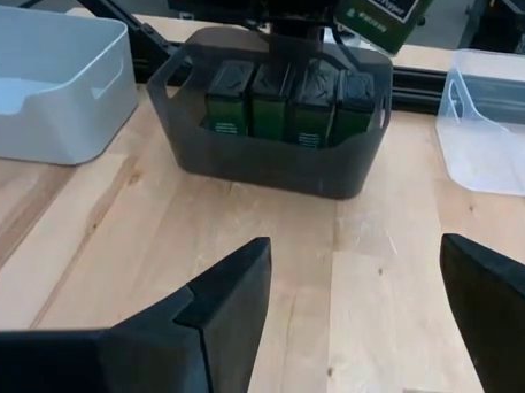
<question>After a horizontal flip of this frame, like a selfie preview, where would the black lid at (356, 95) appear: left or right?
A) left
B) right</question>
<answer>A</answer>
<question>To move the black lid closer to the middle of the picture, which way would it have to go, right or left?
A) right
B) left</question>
<answer>B</answer>
